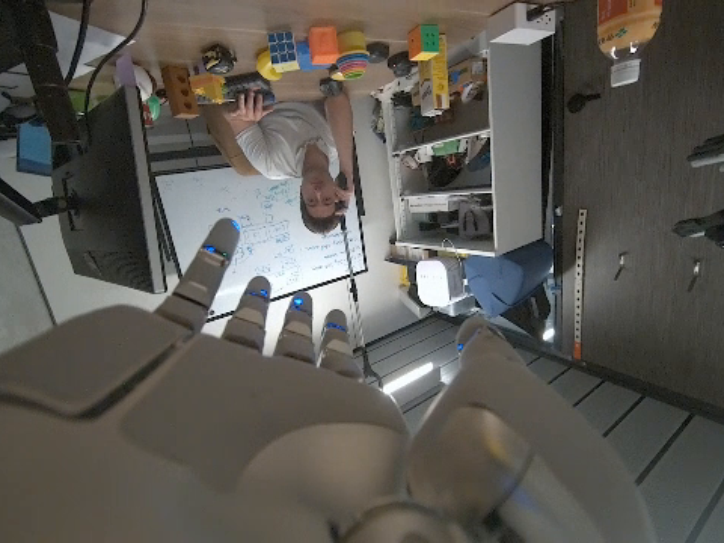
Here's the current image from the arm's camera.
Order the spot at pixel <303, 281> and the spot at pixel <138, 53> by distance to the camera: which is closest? spot at pixel <138, 53>
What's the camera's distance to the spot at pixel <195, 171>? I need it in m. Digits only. 1.81
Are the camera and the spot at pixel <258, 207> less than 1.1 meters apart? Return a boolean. False
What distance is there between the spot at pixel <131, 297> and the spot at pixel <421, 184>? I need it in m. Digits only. 1.95
